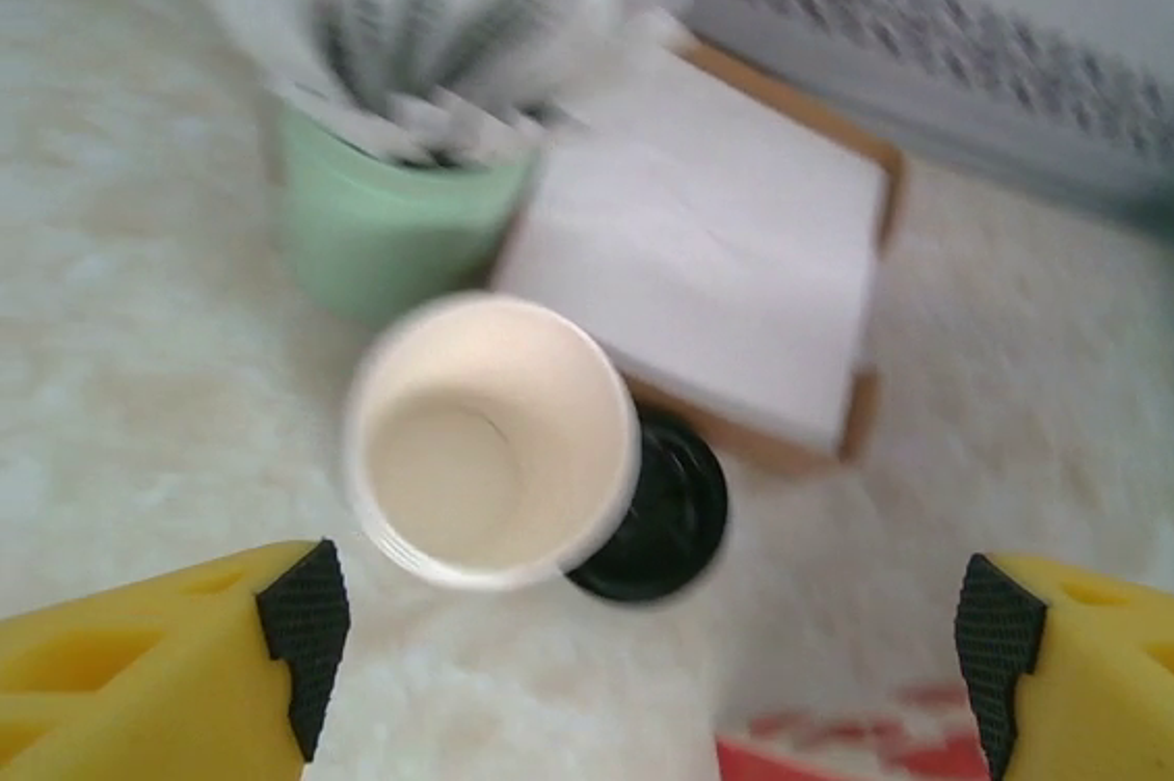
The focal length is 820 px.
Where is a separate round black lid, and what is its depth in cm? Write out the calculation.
Pixel: (657, 514)
Opposite edges: (626, 604), (695, 434)
Apparent size = √((695 - 626)² + (604 - 434)²) = 183 px
Real size ≈ 8.5 cm
Depth = focal length · real size / apparent size = 820 · 8.5 / 183 = 38.1 cm
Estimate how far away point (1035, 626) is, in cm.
7.8
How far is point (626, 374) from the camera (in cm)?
39.4
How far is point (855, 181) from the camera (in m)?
0.50
